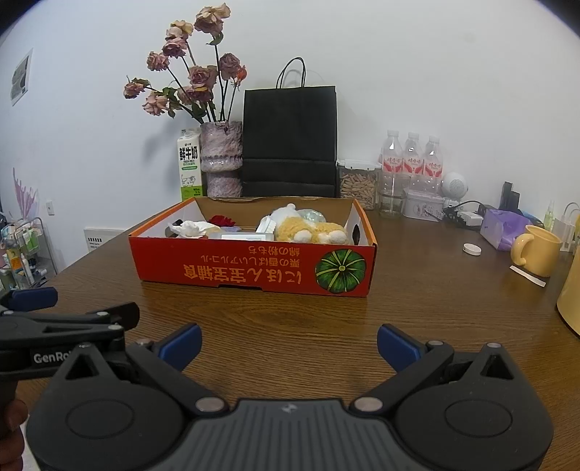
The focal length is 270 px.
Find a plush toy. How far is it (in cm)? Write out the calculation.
Location: (293, 228)
Endpoints: (274, 221), (341, 226)
Size in pixels = √((341 - 274)² + (226 - 221)²) = 67 px
Physical size ≈ 9.6 cm
Distance from the camera = focal length × physical size / size in pixels = 270 × 9.6 / 67 = 38.7 cm
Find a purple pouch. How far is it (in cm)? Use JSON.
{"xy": [502, 228], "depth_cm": 45.3}
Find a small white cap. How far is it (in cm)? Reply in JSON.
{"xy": [470, 249], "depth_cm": 45.1}
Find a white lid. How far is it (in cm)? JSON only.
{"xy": [351, 164], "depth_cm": 64.9}
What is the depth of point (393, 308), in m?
0.309
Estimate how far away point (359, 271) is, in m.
0.311
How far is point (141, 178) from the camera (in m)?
0.925
